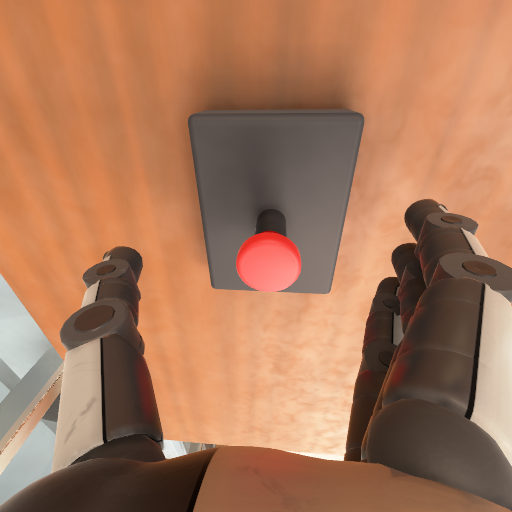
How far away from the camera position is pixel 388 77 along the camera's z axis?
19.7 cm

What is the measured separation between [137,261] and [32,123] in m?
0.223

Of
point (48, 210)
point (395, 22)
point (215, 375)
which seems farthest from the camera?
point (215, 375)

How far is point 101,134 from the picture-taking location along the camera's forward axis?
23.8 centimetres

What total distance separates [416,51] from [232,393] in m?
0.532

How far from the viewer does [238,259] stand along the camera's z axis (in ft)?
0.545

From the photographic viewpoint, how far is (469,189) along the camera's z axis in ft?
0.784

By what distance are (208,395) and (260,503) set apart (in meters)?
0.532

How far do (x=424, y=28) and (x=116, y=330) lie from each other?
269 millimetres

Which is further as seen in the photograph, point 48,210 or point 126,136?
point 48,210

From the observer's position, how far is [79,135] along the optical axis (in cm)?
24.1

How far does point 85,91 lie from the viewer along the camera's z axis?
22.0 cm

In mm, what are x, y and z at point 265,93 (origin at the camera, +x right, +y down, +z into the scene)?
(8, -135, 210)

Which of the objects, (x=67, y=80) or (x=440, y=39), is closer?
(x=440, y=39)

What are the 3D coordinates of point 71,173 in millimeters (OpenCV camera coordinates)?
(-192, -86, 262)

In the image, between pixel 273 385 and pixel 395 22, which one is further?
pixel 273 385

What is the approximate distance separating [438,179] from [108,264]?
0.278 metres

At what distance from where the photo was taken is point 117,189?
0.268 meters

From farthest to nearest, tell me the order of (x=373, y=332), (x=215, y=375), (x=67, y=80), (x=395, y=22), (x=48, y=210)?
(x=215, y=375)
(x=48, y=210)
(x=67, y=80)
(x=395, y=22)
(x=373, y=332)

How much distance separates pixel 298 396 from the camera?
46.6cm

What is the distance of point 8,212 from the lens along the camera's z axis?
0.295 m

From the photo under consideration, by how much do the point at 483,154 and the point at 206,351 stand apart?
419mm

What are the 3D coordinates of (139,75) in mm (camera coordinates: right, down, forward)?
(-97, -150, 210)
